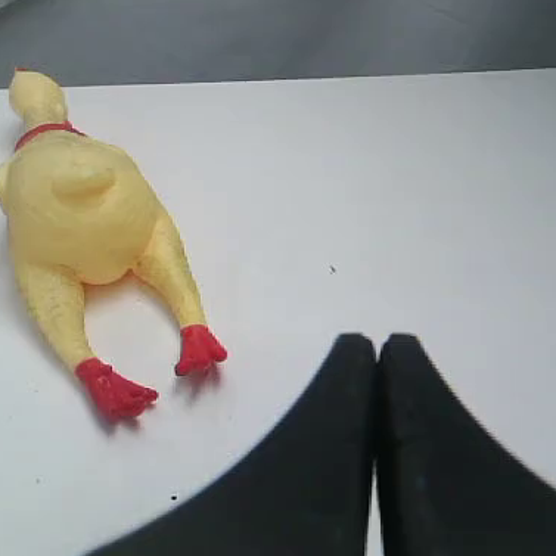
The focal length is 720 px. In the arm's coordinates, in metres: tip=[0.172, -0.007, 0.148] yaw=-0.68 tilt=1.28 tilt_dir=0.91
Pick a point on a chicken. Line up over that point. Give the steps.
Chicken: at (80, 213)
Spot straight below the gripper: below the image
Error right in the image ≈ -0.154 m
Error up in the image ≈ 0.232 m
Image right, in the arm's axes = (cos(yaw), sin(yaw)) = (cos(-0.68), sin(-0.68)) = (0.778, -0.629)
Image up, in the arm's axes = (-sin(yaw), cos(yaw)) = (0.629, 0.778)
Move = error right × image right + error up × image up = -0.154 × (0.778, -0.629) + 0.232 × (0.629, 0.778) = (0.026, 0.277) m
Target = tip + move = (0.172, -0.007) + (0.026, 0.277) = (0.198, 0.270) m
Length of the move = √(0.026² + 0.277²) = 0.278 m
Lined up before moving (within 0.02 m)? 0.278 ≥ 0.02, so no
